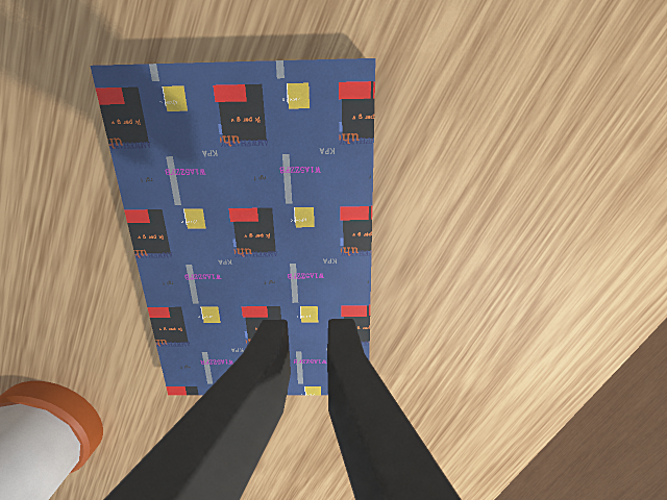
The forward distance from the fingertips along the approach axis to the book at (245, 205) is 4 inches.
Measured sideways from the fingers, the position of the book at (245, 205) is 2 inches to the left.
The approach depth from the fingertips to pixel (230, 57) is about 5 inches.
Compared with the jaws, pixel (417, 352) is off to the right.
